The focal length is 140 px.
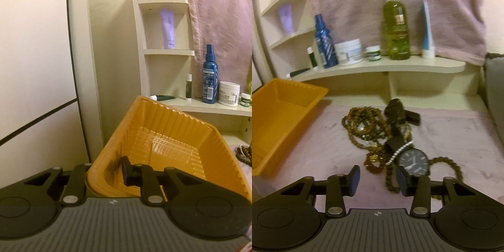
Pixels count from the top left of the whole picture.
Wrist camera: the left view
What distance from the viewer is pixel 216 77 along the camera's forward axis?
301 mm

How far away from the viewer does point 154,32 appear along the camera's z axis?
0.34 m

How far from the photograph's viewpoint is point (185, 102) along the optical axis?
0.35 metres

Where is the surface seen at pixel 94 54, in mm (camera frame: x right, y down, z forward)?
(-95, -225, 409)

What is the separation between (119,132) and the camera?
0.16 metres

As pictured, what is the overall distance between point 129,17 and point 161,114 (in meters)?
0.30

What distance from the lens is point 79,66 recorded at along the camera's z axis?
39.7cm

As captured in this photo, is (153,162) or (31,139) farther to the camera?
(31,139)

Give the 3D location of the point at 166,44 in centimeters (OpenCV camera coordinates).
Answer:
(10.3, -19.5, 30.1)

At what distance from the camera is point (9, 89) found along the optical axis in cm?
21.1

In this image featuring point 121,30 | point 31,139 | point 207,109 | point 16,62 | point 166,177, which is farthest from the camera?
point 121,30

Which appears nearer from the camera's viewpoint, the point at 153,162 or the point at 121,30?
the point at 153,162

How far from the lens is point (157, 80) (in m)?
0.40

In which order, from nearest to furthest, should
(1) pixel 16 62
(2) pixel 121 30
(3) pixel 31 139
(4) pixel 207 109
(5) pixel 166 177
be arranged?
(5) pixel 166 177 < (1) pixel 16 62 < (3) pixel 31 139 < (4) pixel 207 109 < (2) pixel 121 30

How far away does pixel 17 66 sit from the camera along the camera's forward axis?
0.22 m

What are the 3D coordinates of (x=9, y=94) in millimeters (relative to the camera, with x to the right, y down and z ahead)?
(-229, -61, 214)

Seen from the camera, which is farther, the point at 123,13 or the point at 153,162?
the point at 123,13

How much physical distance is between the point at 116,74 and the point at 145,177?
0.40 m

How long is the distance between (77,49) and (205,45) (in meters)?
0.37

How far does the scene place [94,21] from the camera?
35.6 cm

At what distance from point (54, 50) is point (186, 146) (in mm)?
413

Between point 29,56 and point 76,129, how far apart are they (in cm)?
27.1

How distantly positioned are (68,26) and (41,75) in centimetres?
19.0
